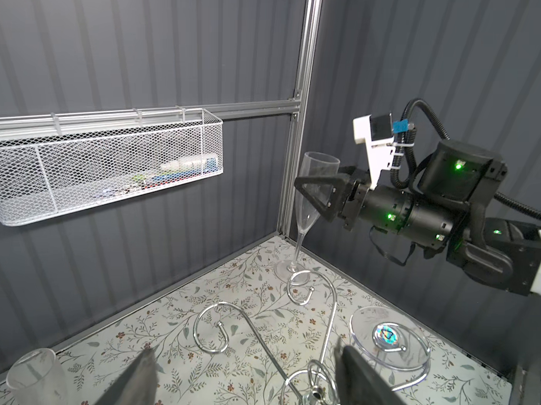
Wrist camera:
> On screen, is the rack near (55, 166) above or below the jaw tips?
above
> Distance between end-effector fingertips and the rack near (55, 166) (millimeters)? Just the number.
418
